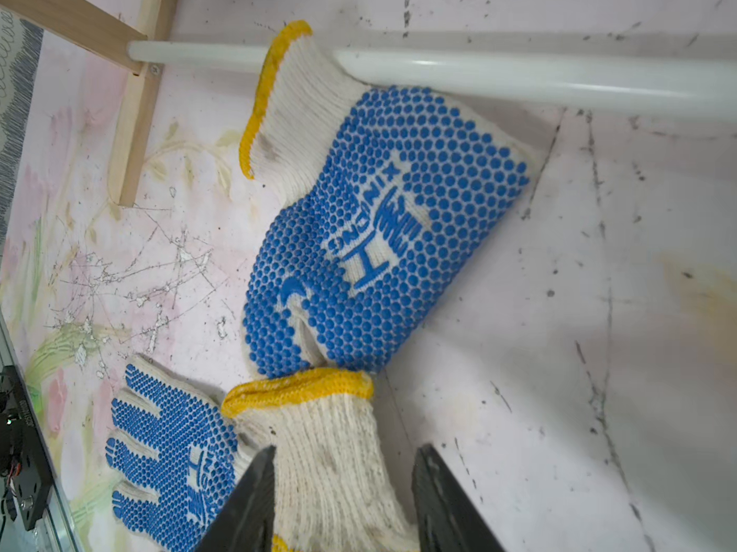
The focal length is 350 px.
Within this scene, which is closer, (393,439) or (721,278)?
(721,278)

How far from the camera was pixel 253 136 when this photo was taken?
163mm

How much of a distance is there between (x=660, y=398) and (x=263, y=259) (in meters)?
0.144

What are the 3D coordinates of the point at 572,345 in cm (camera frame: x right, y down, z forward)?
(6.6, 2.1, 12.1)

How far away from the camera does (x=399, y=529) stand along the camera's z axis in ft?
0.431

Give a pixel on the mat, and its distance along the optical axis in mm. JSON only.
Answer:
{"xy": [659, 287], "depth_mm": 111}

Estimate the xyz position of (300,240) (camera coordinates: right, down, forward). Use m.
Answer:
(-0.031, -0.015, 0.154)

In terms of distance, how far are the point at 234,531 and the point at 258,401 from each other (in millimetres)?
77

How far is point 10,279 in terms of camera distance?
0.473 meters

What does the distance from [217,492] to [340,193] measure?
173 millimetres

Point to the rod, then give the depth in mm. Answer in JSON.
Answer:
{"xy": [550, 79], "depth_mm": 111}

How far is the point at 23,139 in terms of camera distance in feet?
1.648

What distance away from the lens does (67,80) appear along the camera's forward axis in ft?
1.257

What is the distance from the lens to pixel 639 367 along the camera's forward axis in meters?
0.113

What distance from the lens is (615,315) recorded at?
11.6 centimetres

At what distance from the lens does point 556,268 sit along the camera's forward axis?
124 millimetres

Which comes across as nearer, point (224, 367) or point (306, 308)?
point (306, 308)

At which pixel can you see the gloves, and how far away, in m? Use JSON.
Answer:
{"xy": [375, 234], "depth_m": 0.139}

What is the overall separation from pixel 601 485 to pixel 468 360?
0.166 ft

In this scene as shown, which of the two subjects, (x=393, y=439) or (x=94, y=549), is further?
(x=94, y=549)
